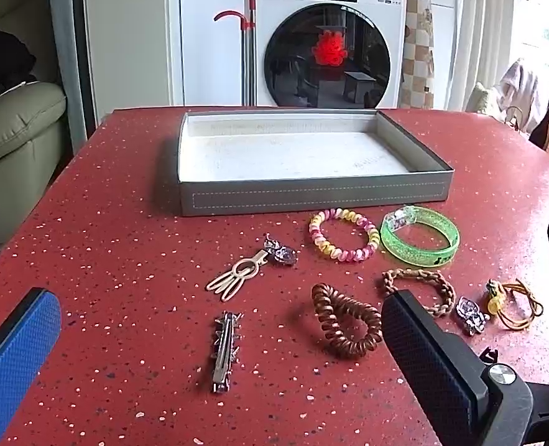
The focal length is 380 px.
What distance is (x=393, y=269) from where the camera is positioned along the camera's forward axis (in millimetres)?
309

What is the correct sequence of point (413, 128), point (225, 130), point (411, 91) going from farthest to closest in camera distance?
point (411, 91)
point (413, 128)
point (225, 130)

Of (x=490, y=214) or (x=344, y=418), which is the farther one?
(x=490, y=214)

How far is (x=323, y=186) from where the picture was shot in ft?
1.188

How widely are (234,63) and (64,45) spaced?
63.6 cm

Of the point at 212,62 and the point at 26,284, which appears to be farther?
the point at 212,62

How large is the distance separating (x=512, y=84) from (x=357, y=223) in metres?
0.917

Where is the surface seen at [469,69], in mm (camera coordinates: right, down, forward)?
(769, -553, 1250)

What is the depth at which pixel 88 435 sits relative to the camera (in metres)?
0.170

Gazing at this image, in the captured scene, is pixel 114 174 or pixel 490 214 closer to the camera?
pixel 490 214

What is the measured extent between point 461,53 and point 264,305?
1.407 m

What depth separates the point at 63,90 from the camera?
107.8 centimetres

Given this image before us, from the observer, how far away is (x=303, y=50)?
1.324 meters

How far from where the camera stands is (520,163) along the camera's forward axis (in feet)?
1.677

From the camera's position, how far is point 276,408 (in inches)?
7.92

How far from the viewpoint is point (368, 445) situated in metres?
0.181

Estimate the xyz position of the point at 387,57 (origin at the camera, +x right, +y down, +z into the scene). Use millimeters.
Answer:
(463, -630, 1365)

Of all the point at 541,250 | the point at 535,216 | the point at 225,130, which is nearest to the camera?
the point at 541,250

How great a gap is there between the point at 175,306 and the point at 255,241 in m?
0.099

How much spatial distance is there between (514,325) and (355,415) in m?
0.152

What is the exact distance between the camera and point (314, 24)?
1270 millimetres

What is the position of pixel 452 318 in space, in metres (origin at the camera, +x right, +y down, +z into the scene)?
(0.135, 0.073, 0.261)

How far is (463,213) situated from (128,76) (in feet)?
3.392
